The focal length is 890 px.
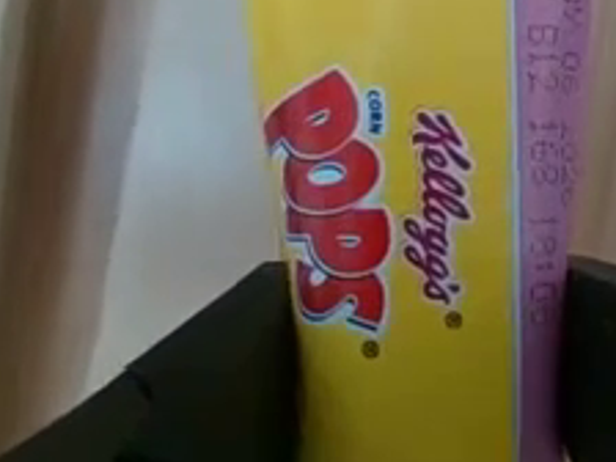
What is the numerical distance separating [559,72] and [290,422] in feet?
0.147

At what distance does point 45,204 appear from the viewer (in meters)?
0.213

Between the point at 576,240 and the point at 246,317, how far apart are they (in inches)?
5.79

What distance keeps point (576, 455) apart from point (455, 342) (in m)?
0.019

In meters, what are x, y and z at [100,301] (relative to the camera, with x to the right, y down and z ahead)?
(-0.049, 0.016, 0.215)

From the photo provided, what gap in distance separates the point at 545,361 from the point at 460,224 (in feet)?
0.055

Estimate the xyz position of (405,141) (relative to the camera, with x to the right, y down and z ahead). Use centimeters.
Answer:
(1.0, -0.9, 8.8)

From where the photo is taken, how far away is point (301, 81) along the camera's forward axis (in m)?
0.089

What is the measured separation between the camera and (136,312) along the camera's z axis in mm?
215

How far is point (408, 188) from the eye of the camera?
3.47 inches

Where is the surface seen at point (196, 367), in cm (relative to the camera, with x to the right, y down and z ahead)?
(-0.9, 1.1, 7.7)

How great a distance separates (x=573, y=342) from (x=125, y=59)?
14.7cm

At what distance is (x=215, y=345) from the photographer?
8.1 cm

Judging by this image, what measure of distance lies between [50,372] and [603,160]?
0.466 feet

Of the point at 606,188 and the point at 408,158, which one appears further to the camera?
the point at 606,188

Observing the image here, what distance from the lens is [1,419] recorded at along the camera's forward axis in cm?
21.7

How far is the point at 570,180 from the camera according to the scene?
9.1 cm

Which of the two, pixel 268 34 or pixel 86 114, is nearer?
pixel 268 34

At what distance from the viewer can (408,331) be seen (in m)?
0.089

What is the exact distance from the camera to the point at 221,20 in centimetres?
21.0
